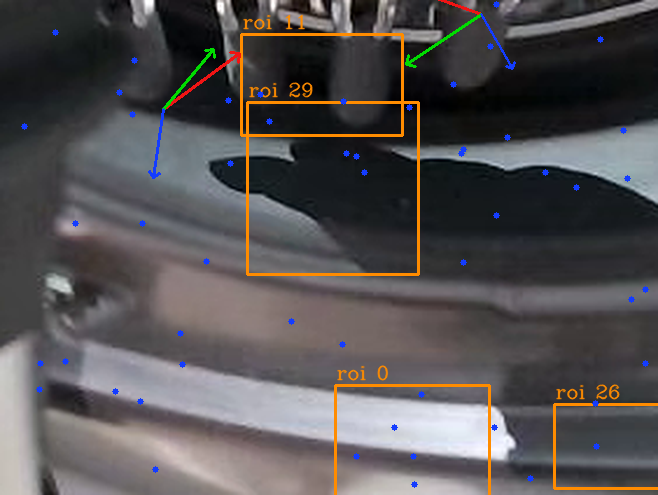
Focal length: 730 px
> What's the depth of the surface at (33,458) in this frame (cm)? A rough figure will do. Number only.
8
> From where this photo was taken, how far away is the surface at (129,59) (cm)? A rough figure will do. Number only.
7
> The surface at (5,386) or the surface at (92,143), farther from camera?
surface at (92,143)
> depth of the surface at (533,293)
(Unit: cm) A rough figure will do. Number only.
20
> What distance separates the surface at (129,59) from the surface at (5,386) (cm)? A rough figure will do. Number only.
3
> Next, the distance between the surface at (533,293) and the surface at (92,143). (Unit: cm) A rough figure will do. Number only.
12
